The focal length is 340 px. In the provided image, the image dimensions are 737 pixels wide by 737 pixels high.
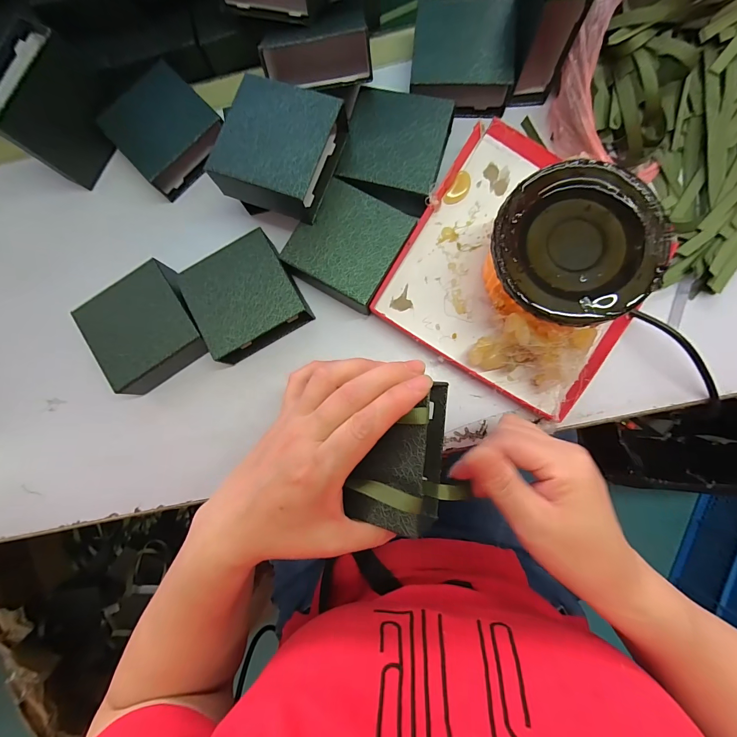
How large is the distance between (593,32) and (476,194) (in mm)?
149

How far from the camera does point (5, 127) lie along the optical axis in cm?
28.9

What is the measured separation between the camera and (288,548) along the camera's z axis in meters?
0.21

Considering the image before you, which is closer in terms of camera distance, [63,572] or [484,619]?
[484,619]

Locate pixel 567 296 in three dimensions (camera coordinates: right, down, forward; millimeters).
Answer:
(141, -51, 241)

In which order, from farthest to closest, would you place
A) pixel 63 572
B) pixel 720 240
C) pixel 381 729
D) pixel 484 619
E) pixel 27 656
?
1. pixel 63 572
2. pixel 27 656
3. pixel 720 240
4. pixel 484 619
5. pixel 381 729

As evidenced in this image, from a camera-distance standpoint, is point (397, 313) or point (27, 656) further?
point (27, 656)

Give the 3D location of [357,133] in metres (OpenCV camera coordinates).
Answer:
(-0.010, -0.215, 0.312)

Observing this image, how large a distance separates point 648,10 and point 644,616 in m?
0.45

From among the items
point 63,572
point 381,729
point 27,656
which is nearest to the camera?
point 381,729

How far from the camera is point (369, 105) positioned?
314 mm

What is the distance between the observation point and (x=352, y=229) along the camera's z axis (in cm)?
30.3

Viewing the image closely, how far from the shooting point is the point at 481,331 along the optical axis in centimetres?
31.4

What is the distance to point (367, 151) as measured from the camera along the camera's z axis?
0.31m

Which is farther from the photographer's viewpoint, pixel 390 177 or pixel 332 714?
pixel 390 177

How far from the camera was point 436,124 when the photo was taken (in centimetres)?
30.7

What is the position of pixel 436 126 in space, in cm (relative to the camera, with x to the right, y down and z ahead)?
(6.1, -21.8, 30.7)

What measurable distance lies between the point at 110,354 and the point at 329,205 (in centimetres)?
23.9

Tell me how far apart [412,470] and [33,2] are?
0.56 m

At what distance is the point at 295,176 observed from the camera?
27.4 centimetres

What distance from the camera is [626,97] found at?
29.7 centimetres

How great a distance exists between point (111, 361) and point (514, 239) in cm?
35.3

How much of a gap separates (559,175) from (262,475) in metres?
0.29
